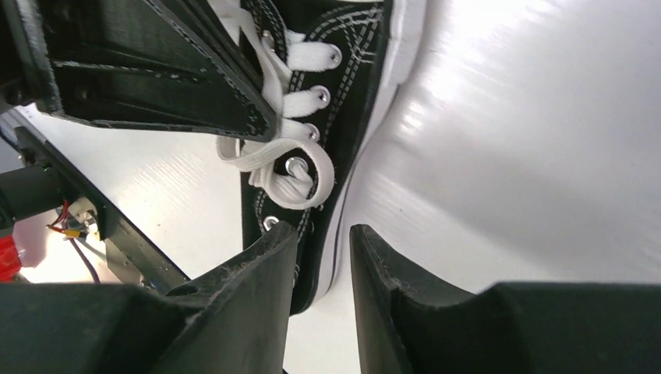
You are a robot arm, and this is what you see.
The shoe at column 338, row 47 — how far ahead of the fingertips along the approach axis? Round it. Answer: 4cm more.
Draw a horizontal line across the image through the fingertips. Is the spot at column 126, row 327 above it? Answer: No.
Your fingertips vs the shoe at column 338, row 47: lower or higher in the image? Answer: In the image, the fingertips appear lower than the shoe at column 338, row 47.
